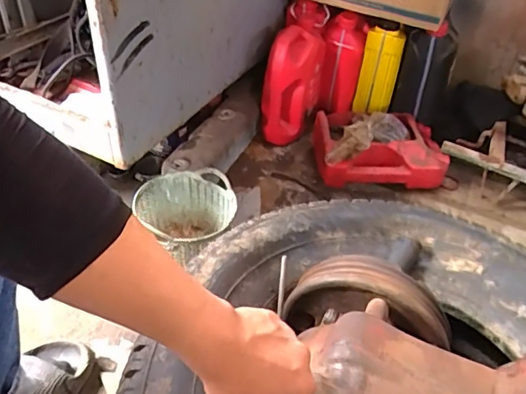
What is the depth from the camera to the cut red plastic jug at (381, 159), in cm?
117.2
